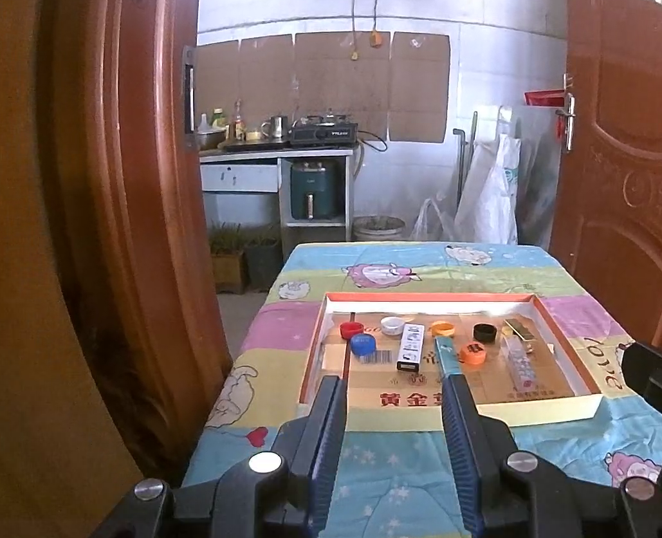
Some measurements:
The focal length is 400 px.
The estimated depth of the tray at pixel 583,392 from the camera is 34.2 cm.
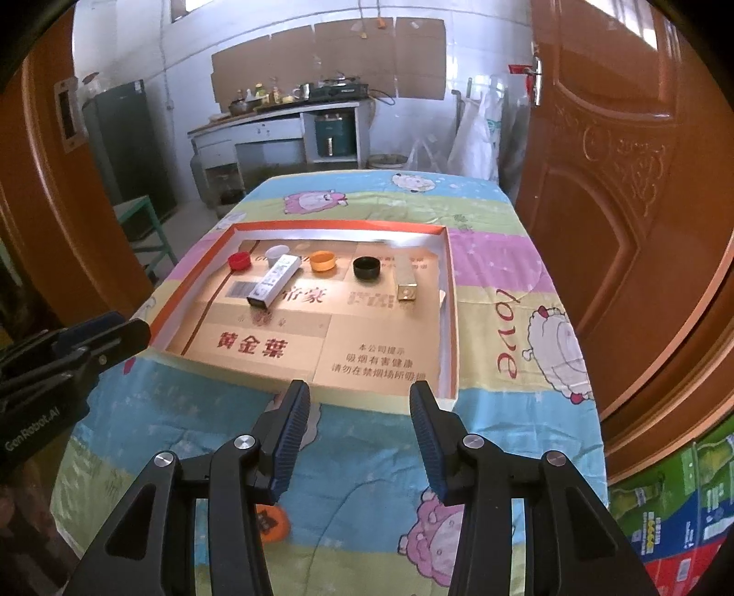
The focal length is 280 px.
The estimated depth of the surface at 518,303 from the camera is 27.7 cm.
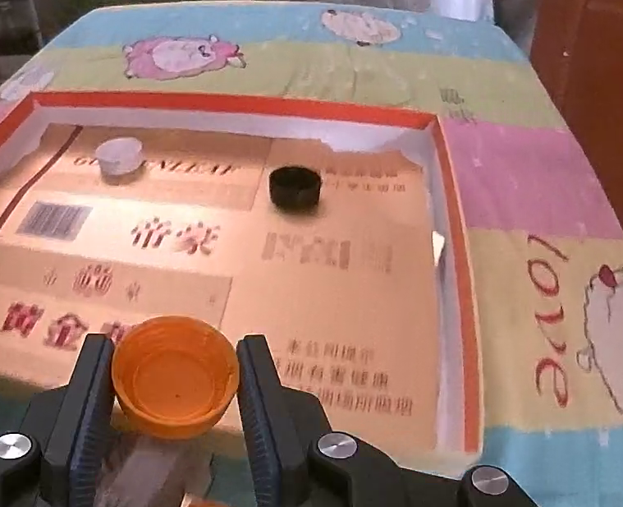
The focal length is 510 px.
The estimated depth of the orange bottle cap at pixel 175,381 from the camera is 11.9 cm.
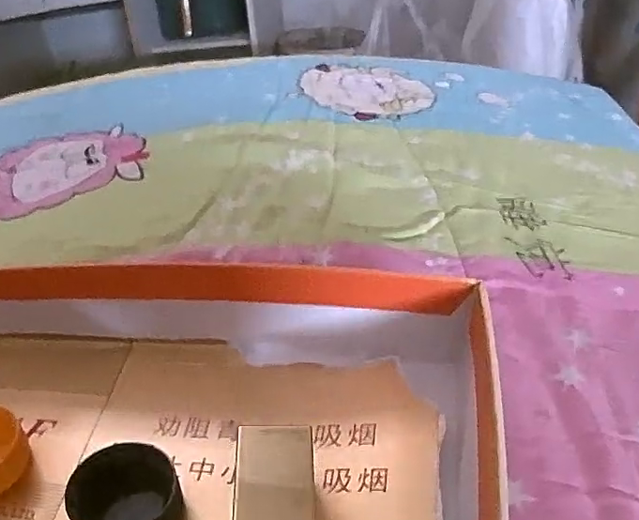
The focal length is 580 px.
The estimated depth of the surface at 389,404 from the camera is 16.0 cm.
